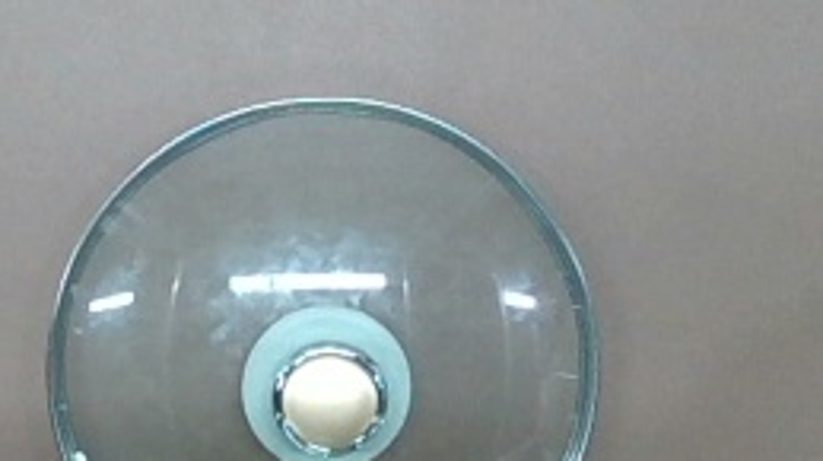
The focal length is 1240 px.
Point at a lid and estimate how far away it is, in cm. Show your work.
Pixel: (328, 348)
Opposite edges: (49, 368), (595, 368)
Size in pixels = 595 - 49 = 546 px
Actual size: about 23.6 cm
Depth = focal length * actual size / size in pixels = 1240 * 23.6 / 546 = 53.6 cm
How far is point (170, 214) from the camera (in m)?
0.53
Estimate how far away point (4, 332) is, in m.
0.54
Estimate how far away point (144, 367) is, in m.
0.54
